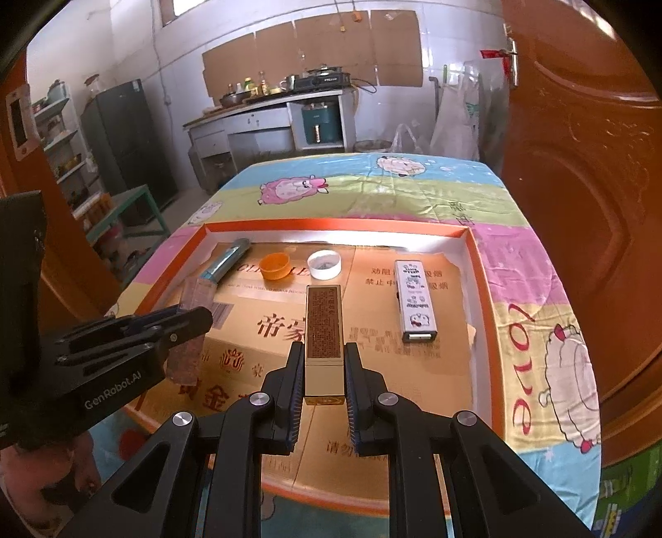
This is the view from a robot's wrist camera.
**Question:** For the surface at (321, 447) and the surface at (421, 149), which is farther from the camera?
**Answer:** the surface at (421, 149)

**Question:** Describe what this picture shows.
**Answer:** A black gripper holds a small tan box over a cardboard-lined, orange-rimmed tray of small items on a colourful table, with a kitchen counter and an open wooden door behind.

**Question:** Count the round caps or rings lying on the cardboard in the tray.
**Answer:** There are two round caps or rings.

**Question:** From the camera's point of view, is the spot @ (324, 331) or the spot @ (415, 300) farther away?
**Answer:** the spot @ (415, 300)

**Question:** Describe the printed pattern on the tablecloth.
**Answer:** colourful stripes with cartoon sheep

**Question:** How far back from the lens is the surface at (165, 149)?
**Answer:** ~2064 millimetres

